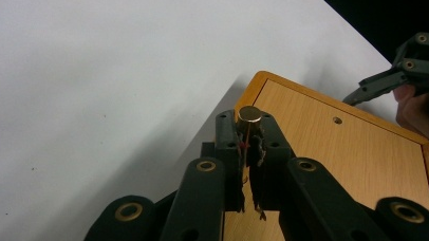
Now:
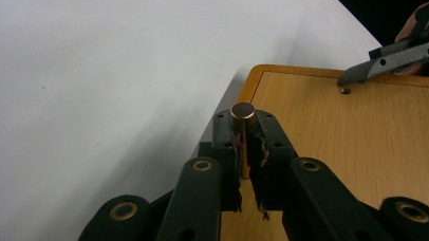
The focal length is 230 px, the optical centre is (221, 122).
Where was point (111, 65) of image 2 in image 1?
[158, 92]
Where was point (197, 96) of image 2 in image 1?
hidden
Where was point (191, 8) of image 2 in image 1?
[226, 42]
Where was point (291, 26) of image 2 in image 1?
[315, 58]
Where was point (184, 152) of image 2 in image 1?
hidden
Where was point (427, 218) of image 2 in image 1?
on the gripper
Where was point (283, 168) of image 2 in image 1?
on the gripper
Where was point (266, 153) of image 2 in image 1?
on the gripper
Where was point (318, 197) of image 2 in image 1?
on the gripper
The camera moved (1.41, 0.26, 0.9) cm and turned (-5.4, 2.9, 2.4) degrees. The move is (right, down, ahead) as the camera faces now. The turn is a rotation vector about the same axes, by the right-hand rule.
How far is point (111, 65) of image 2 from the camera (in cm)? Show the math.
Same point in image 1: (158, 92)
Lens distortion: small
Corrected for the turn = (158, 92) rotated by (5.4, -2.9, -2.4) degrees = (142, 72)
Disparity in x = 142 - 111 = 31 px
Pixels from centre = 142 - 221 = -79 px
Depth = (focal length * move right - pixels from centre * move ahead) / disparity = (230 * 1.41 - (-79) * 0.9) / 31 = (324.3 - (-71.1)) / 31 = 395.4 / 31 = 12.8 cm
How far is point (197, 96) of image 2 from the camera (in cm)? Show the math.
Same point in image 1: hidden, so can't triangulate
Depth by eye ≈ 14.3 cm
